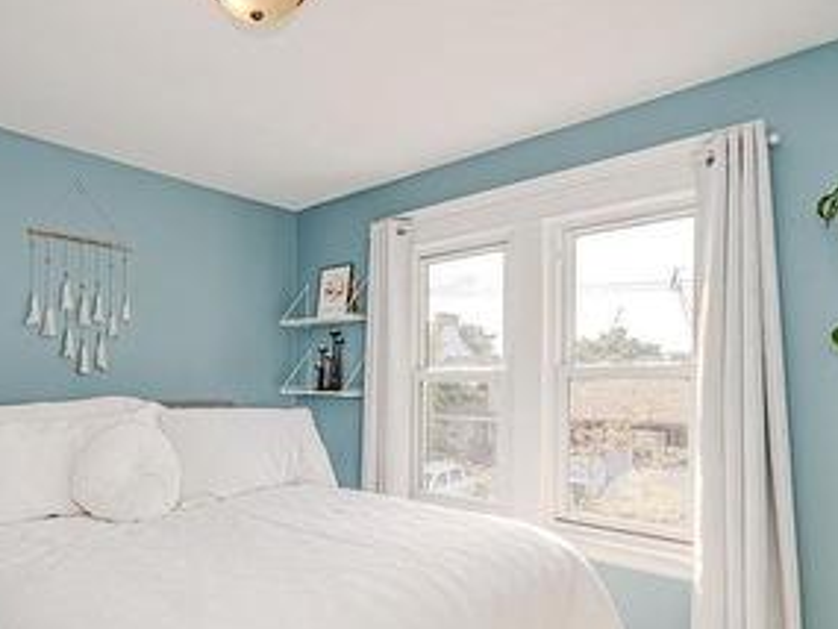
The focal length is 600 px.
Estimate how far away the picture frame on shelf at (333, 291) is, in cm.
349.8
